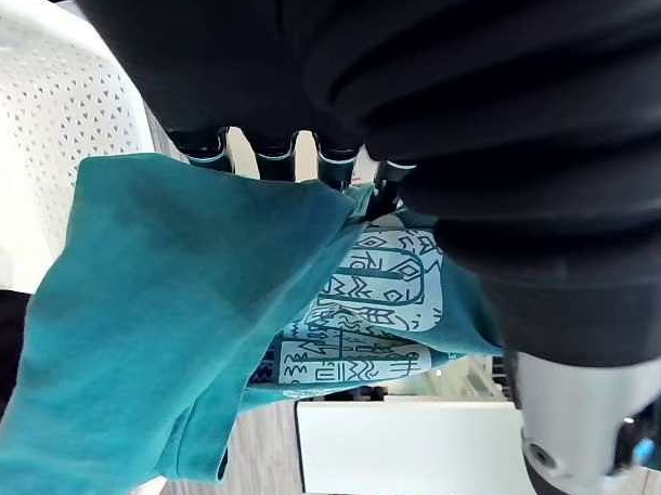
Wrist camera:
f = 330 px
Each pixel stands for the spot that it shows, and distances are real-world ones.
How far off is the spot at pixel 128,213 from the spot at pixel 573,487?
roughly 208 mm
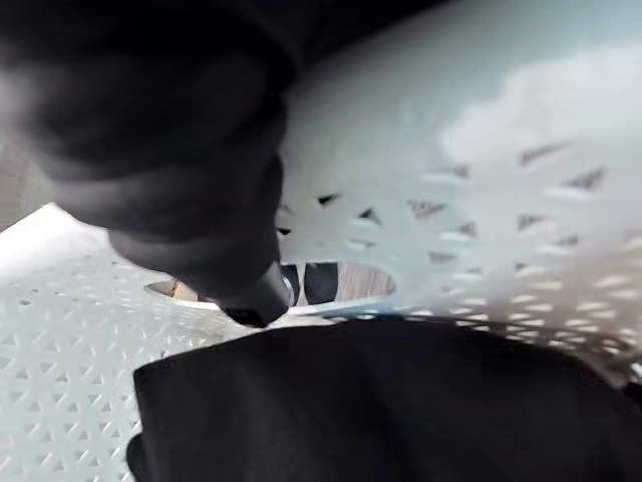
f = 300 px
How far off is the spot at pixel 521,18 from the spot at pixel 290,298?
roughly 93 mm
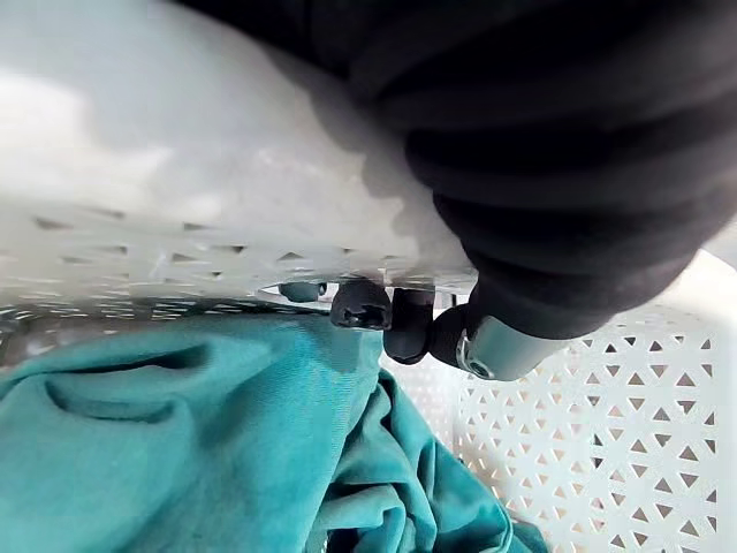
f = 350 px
How far off is the spot at pixel 369,213 from the spot at pixel 640,389?
roughly 189 mm
